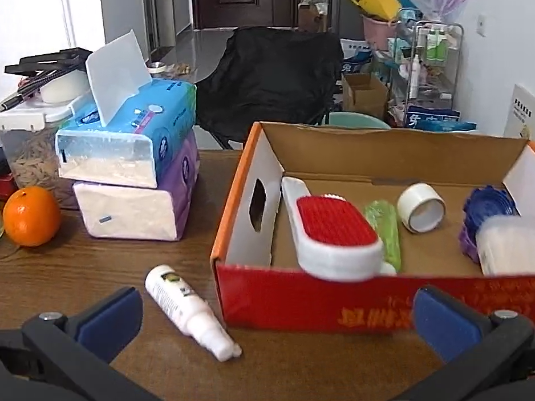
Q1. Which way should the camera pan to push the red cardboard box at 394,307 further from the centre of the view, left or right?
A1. left

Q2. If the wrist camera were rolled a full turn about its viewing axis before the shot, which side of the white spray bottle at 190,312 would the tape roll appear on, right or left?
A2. right

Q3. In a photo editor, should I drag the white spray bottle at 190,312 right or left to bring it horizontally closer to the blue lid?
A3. right

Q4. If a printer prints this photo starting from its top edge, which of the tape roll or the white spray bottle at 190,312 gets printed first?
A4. the tape roll

